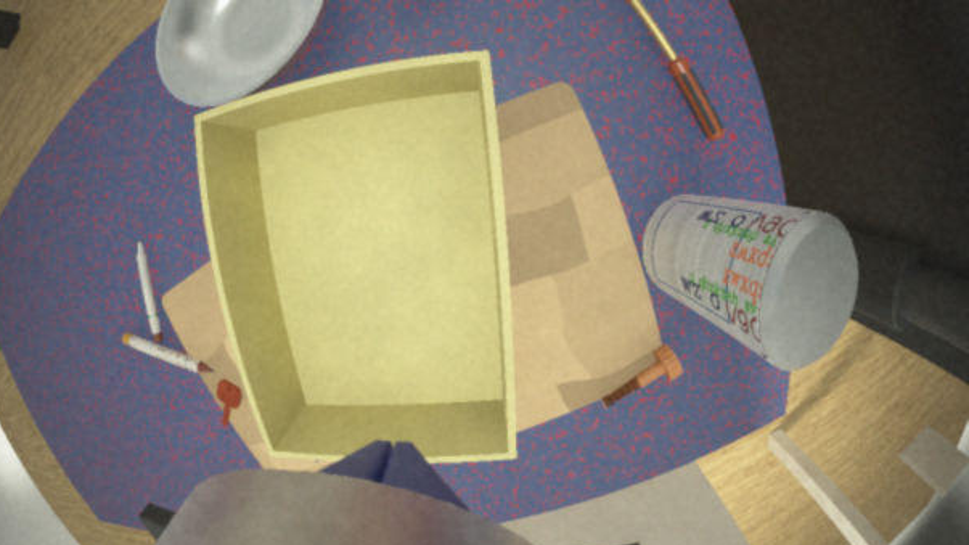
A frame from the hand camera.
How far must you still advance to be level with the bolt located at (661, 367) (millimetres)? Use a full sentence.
The approach depth from the fingertips to the bolt located at (661, 367) is about 112 mm.
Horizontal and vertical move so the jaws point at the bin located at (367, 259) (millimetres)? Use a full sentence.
To center the bin on the tool axis, the gripper moves 37 mm left and 25 mm up.
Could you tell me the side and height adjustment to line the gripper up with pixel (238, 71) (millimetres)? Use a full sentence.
Depth aside, aligning with pixel (238, 71) needs a move of 128 mm left and 155 mm up.
